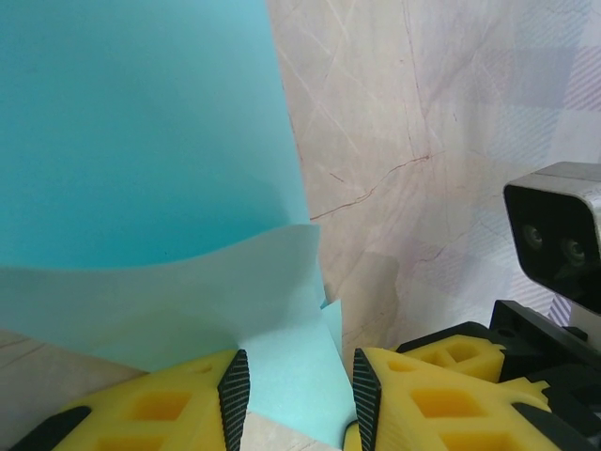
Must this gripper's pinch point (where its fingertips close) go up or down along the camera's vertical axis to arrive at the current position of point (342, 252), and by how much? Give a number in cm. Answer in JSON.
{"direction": "up", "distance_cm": 2.7}

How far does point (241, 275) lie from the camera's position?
3.45 inches

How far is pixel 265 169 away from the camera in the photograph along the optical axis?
84 mm

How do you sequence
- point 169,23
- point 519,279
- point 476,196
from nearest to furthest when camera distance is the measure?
point 169,23, point 476,196, point 519,279

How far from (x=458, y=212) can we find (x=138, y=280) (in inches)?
5.97

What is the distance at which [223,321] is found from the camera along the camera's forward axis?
0.287ft

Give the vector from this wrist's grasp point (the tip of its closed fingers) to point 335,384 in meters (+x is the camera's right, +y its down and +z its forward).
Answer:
(0.013, 0.019, 0.034)

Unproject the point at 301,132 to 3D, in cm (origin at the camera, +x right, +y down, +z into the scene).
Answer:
(0.2, -2.3, 8.9)

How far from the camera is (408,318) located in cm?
16.7

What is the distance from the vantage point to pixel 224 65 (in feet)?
0.230

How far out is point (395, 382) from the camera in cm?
6.9

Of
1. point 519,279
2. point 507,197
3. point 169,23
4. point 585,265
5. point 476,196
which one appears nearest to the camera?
point 169,23

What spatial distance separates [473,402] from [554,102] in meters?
0.258

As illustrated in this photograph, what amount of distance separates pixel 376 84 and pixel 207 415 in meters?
0.092

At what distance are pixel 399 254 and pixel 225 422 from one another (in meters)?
0.094

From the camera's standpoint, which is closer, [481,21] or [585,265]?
[585,265]

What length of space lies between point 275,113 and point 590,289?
111 mm

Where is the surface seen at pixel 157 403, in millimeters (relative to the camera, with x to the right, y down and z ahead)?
(-26, 34, 70)

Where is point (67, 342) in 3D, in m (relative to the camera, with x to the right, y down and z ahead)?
(-0.039, 0.020, 0.063)

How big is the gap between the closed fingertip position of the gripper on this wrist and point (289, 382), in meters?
0.023

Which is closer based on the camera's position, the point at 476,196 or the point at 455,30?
the point at 455,30

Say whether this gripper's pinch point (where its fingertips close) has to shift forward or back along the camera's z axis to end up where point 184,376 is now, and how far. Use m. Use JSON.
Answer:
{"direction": "back", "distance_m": 0.020}

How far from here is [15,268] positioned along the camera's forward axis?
55 mm

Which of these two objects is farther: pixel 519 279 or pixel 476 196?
pixel 519 279

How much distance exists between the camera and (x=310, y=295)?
0.107 metres

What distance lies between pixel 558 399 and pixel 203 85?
130 millimetres

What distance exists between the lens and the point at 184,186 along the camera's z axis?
71mm
